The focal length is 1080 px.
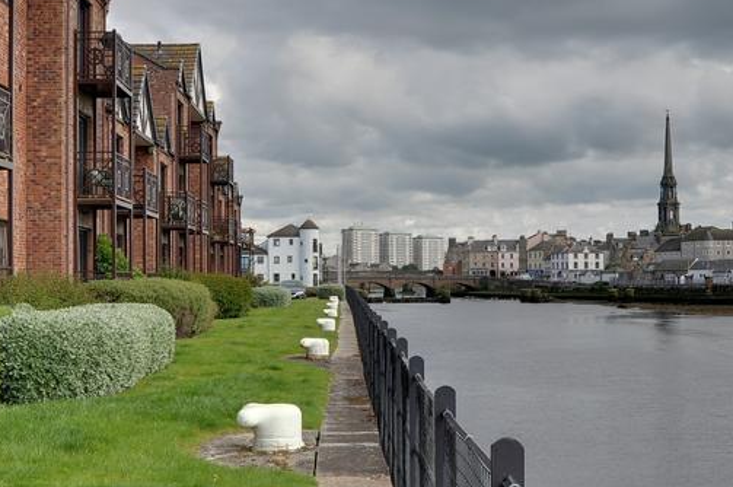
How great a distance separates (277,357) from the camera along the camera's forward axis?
21.9 m

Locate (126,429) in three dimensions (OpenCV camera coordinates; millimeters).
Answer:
(-2548, 1970, 11411)

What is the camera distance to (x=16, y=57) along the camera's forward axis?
76.2ft

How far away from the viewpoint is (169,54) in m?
53.0

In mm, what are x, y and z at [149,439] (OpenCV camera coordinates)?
(-2207, 1993, 10943)

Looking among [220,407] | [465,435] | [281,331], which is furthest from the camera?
[281,331]

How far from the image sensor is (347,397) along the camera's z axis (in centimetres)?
1578

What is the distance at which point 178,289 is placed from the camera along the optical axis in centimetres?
2575

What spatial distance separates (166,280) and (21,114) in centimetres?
549

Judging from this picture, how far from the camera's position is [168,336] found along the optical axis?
1930 cm

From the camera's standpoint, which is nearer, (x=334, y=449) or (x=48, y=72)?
(x=334, y=449)

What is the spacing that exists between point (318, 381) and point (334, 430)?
5320mm

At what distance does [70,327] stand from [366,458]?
505 cm

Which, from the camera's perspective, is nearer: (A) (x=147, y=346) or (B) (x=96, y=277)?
(A) (x=147, y=346)

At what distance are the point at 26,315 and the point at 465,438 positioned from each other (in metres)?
10.5

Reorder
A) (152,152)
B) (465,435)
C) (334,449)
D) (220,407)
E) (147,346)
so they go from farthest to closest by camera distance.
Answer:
(152,152) > (147,346) > (220,407) > (334,449) > (465,435)

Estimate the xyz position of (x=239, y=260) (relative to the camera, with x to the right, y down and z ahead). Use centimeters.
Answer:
(-911, 122, 7758)

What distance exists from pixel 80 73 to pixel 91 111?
5.39ft

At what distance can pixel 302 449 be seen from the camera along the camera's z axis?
435 inches

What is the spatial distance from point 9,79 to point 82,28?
19.1 feet

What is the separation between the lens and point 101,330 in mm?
14243

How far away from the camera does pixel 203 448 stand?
10936 mm
